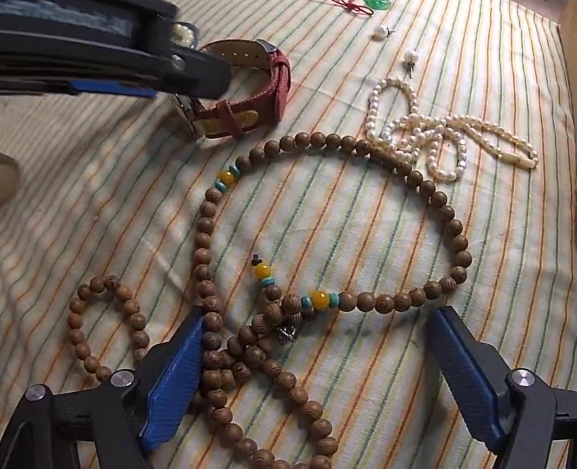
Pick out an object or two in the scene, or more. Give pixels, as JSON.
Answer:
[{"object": "pearl strand", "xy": [432, 132]}, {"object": "long wooden bead necklace", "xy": [448, 230]}, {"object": "small wooden bead bracelet", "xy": [112, 327]}]

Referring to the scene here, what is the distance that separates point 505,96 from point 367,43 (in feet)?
0.287

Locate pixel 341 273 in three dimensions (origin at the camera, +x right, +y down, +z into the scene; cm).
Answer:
(1.9, 1.4, 11.6)

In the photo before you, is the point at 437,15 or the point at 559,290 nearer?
the point at 559,290

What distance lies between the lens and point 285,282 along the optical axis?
11.6 cm

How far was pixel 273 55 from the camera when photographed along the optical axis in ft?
0.460

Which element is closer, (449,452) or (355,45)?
(449,452)

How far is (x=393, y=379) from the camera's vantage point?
100 millimetres

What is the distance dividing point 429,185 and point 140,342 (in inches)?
5.02

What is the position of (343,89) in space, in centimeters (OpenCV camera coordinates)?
(2.6, -7.2, 15.3)

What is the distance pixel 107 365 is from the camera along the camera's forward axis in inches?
4.30

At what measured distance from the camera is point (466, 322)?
10.5cm

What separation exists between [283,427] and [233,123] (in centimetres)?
11.8

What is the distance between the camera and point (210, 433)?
0.097 m

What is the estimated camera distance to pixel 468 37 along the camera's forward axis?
0.176 metres

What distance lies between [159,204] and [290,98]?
79mm

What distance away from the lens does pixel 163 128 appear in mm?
152

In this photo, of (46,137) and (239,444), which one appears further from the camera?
(46,137)
